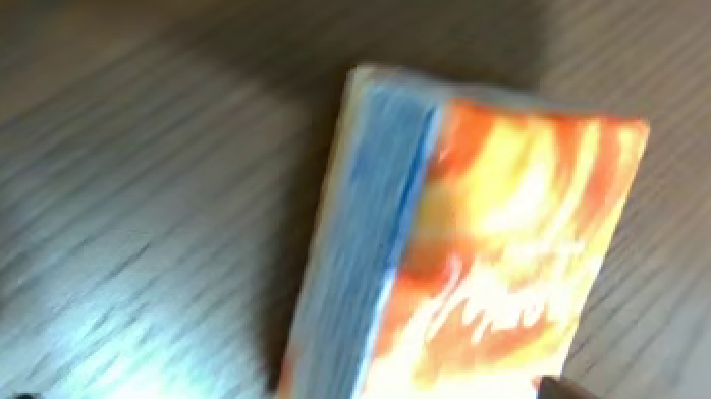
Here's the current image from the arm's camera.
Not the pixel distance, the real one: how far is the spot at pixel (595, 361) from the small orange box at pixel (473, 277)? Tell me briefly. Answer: ~10.3 cm
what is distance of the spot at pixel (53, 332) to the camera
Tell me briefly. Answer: Roughly 10.6 cm from the viewpoint.
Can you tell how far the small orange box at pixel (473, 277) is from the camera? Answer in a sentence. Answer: The small orange box at pixel (473, 277) sits about 11.1 cm away.
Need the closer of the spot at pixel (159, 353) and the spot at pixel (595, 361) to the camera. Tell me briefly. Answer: The spot at pixel (159, 353), by the look of it.
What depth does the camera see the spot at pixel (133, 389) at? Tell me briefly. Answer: 11.8 cm from the camera.
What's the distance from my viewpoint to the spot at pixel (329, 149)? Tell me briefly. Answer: 12.2 cm, roughly.
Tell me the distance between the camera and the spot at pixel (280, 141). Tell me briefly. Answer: 11.6 cm from the camera.
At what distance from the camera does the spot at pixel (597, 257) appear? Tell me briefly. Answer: I'd estimate 12.6 cm.
